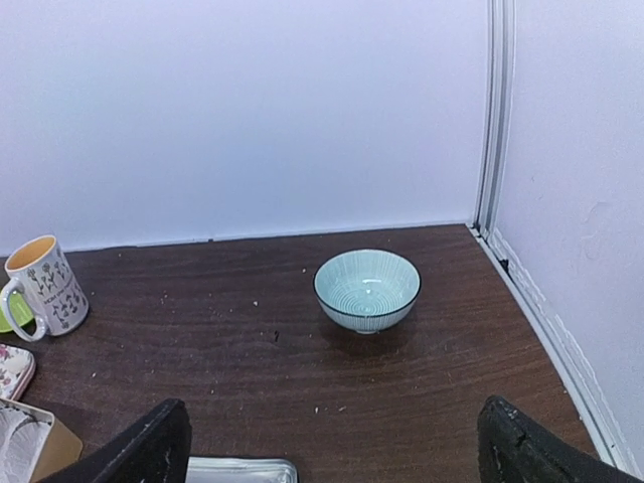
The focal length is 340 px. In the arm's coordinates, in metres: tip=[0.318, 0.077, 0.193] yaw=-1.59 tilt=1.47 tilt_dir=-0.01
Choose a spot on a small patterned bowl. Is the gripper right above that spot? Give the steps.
Small patterned bowl: pixel (367, 289)
Spot straight below the gripper: below the image
Offset right in the image ≈ 0.032 m
Offset up in the image ≈ 0.259 m
Image right, in the arm's axes = (cos(yaw), sin(yaw)) = (cos(-1.59), sin(-1.59)) = (-0.019, -1.000)
Image up, in the arm's axes = (-sin(yaw), cos(yaw)) = (1.000, -0.019)
Move = offset right × image right + offset up × image up = 0.032 × (-0.019, -1.000) + 0.259 × (1.000, -0.019) = (0.258, -0.037) m
Target = tip + move = (0.318, 0.077) + (0.258, -0.037) = (0.576, 0.040) m
Length of the move = √(0.258² + (-0.037)²) = 0.261 m
Lined up (within 0.02 m)? 0.261 ≥ 0.02, so no
